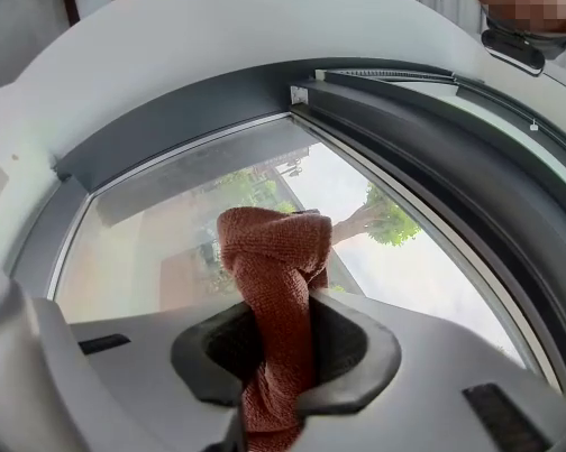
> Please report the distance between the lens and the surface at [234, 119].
roughly 0.330 m
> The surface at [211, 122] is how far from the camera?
roughly 0.318 m
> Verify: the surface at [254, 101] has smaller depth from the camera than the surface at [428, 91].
yes
